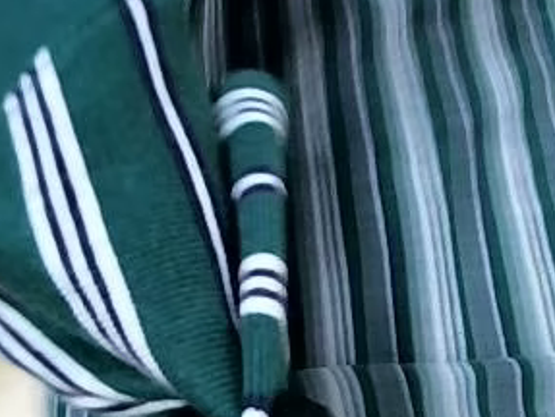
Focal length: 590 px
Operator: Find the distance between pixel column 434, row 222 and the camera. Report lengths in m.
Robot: 0.216
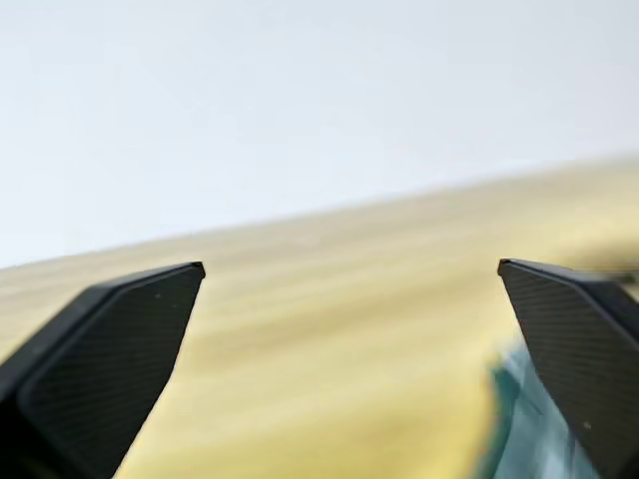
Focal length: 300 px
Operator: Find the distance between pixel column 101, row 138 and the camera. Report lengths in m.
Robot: 0.556
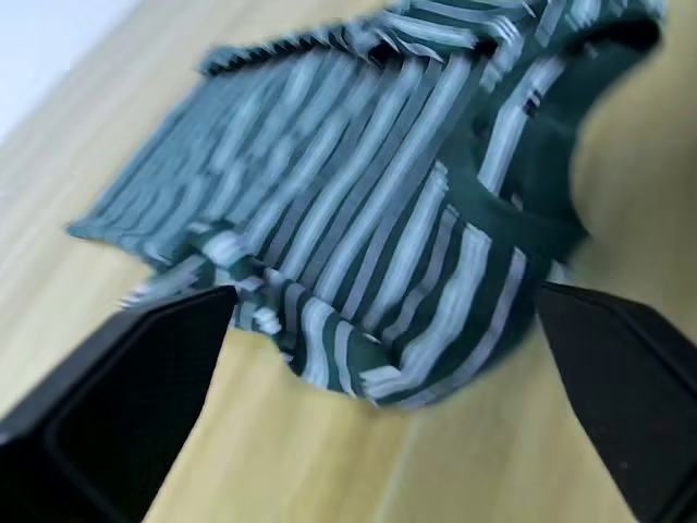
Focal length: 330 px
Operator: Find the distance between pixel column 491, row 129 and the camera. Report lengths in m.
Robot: 0.176
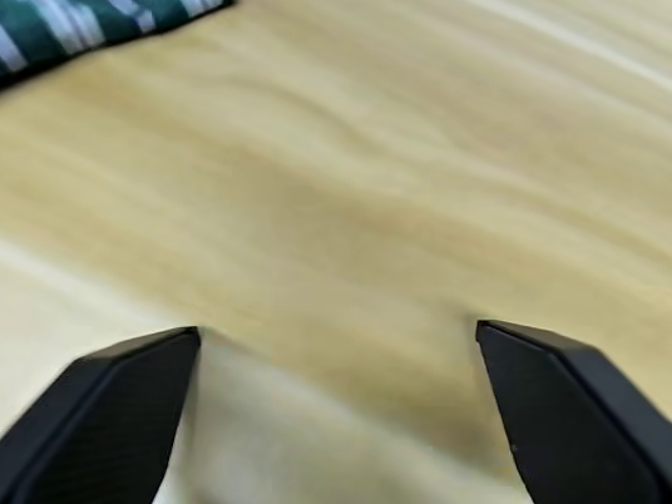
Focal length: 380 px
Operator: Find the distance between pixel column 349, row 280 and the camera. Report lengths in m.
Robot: 0.115
